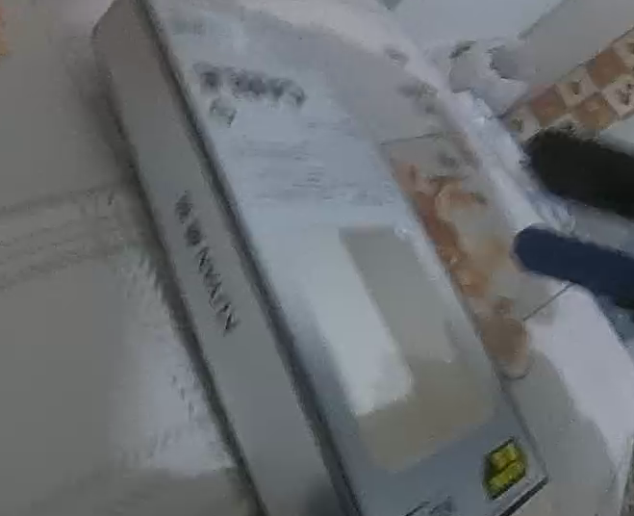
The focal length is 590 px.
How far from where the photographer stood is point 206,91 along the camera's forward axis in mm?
144

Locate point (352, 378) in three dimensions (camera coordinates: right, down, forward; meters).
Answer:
(0.008, 0.027, 0.129)

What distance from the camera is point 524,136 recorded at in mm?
1505

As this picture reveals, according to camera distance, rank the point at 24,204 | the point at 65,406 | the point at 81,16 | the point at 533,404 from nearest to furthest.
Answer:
the point at 65,406, the point at 24,204, the point at 81,16, the point at 533,404

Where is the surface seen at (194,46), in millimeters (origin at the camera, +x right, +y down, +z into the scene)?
(-32, -59, 152)

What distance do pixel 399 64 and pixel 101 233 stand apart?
0.651ft

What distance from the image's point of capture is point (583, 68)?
136.9 cm

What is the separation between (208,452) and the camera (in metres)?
0.120

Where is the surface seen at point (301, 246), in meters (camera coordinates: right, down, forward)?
(-0.004, -0.003, 0.139)

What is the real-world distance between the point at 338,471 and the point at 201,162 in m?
0.075

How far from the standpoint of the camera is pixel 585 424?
231 millimetres

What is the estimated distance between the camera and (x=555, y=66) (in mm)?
1610

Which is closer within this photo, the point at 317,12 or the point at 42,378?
the point at 42,378

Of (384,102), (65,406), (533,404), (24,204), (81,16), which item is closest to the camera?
(65,406)

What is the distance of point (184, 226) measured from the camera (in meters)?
0.135

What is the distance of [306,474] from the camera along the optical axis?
0.389ft

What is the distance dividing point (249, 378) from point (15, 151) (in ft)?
0.266

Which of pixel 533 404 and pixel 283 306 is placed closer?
pixel 283 306

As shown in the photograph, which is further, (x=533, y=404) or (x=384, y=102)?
(x=384, y=102)

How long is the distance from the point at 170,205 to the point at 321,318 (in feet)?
0.146

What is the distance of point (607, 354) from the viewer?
10.98 inches

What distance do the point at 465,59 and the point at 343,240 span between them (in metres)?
1.567

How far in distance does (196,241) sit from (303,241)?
0.083 ft
